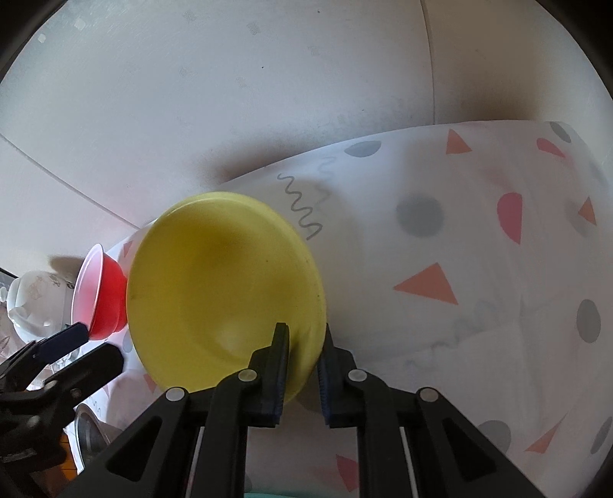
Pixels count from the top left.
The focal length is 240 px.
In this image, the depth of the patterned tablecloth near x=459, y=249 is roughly 12.6 centimeters.
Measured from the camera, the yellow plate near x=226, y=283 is 15.0 centimeters away.
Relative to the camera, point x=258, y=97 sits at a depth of 14.6 centimeters.
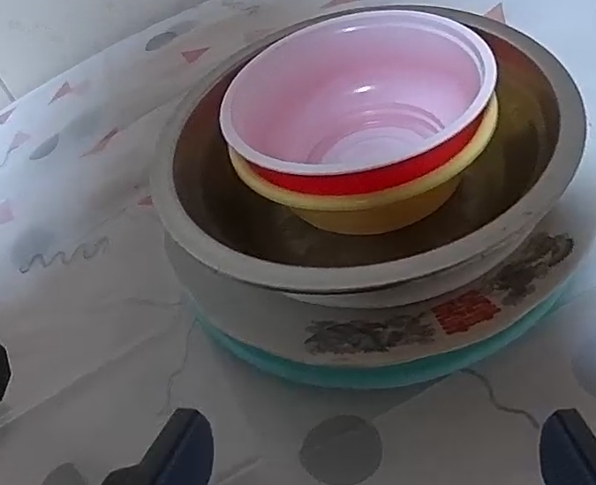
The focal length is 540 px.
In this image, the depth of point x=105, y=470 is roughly 20.7 centimeters.
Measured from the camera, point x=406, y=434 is 19.0 centimeters away.
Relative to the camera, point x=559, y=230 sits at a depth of 19.4 centimeters.
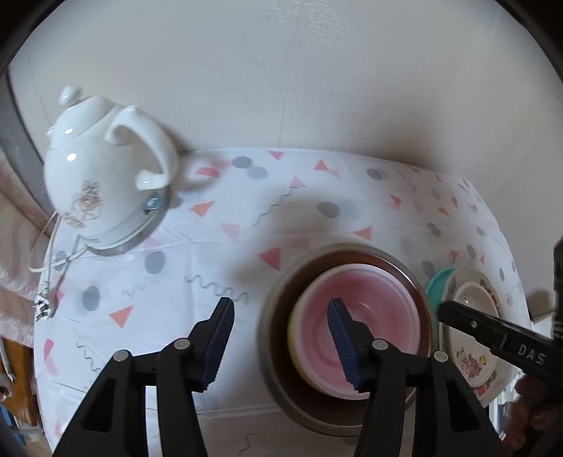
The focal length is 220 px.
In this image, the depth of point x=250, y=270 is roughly 22.7 centimeters.
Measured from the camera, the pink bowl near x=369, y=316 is 20.1 centimeters away.
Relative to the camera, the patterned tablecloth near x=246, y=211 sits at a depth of 26.7 centimeters.
